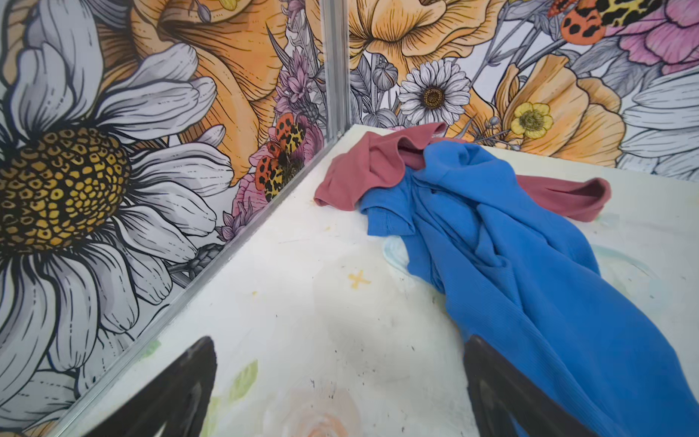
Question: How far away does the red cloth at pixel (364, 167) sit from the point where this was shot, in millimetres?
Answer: 330 millimetres.

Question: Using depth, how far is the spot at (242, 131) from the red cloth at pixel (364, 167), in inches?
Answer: 7.0 inches.

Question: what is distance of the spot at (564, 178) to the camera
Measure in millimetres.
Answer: 388 millimetres.

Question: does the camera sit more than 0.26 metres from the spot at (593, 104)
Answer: Yep.

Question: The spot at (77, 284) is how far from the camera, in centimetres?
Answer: 21.9 centimetres.

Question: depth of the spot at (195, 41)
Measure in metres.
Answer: 0.255 metres.

